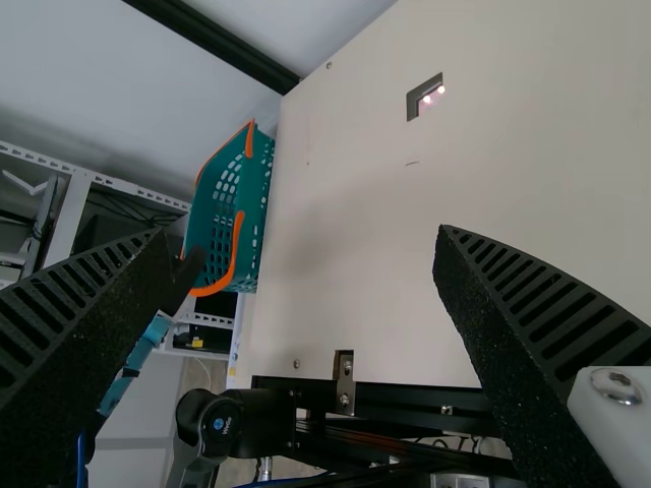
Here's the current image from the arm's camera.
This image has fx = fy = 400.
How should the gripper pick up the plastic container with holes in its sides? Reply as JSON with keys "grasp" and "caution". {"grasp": "close the jaws on one of the orange handles or on the rim", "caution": "lift slowly and keep it level in case there is something inside"}
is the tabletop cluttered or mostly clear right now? It's mostly clear.
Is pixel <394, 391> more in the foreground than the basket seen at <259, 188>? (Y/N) Y
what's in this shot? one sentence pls A wrist camera view between two black ribbed gripper fingers over a mostly bare pale tabletop, with a teal basket with orange handles at the table's edge, and a robot arm joint and metal shelving beyond.
